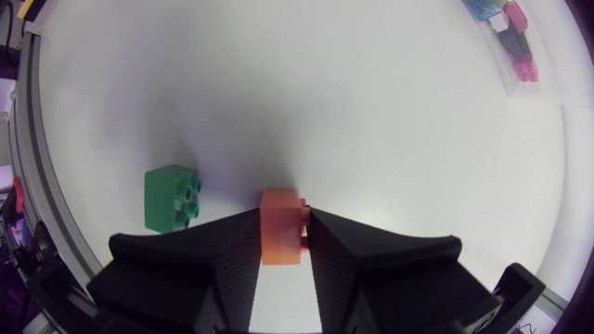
depth reading for the orange brick located at (281, 227):
9 cm
the surface at (424, 189) depth value:
13 cm
farther one between the surface at (326, 16) and the surface at (452, 265):
the surface at (326, 16)
the surface at (368, 67) camera distance:
12 cm
the surface at (168, 167) camera depth:
11 cm
the orange brick located at (281, 227) to the surface at (368, 67) dist:
11 cm
